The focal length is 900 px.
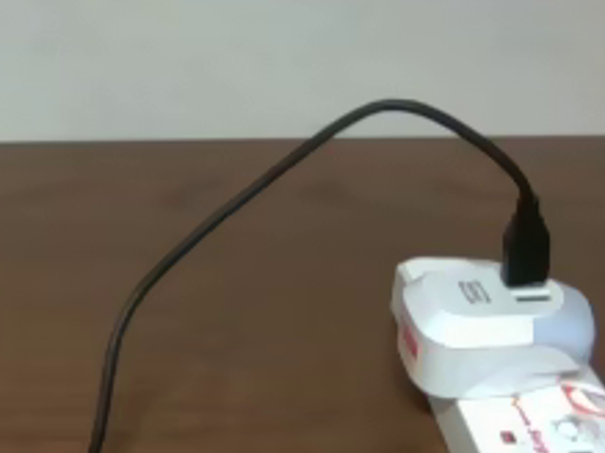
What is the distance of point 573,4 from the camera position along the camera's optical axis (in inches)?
24.62

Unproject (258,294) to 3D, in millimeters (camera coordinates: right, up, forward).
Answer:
(-24, -35, 462)

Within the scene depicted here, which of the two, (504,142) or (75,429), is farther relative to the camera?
(504,142)

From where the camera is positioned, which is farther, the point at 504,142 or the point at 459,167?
the point at 504,142

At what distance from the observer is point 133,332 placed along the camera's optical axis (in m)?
0.42

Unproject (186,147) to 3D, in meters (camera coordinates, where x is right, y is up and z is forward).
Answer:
(-0.082, 0.054, 0.618)

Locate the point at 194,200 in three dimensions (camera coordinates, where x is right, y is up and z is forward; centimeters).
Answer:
(-6.7, 1.6, 55.0)

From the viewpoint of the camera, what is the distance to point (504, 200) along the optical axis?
22.50 inches

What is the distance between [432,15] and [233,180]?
0.568 ft

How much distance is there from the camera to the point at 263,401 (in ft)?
1.27

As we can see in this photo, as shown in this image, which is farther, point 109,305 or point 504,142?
point 504,142

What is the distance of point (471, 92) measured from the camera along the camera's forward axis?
2.116 ft

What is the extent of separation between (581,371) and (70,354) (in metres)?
0.22

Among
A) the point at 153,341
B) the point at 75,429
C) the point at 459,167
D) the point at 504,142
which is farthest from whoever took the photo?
the point at 504,142

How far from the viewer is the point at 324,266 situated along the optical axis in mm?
489

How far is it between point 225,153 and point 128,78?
0.272ft

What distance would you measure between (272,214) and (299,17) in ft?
0.48

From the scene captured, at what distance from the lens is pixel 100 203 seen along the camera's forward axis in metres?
0.54

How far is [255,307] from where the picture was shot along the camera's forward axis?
0.45m

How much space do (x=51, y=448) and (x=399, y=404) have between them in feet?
0.49

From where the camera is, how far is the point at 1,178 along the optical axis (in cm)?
56.3

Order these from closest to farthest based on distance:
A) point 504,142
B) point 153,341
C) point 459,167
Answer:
point 153,341, point 459,167, point 504,142

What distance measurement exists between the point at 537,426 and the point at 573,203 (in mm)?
260
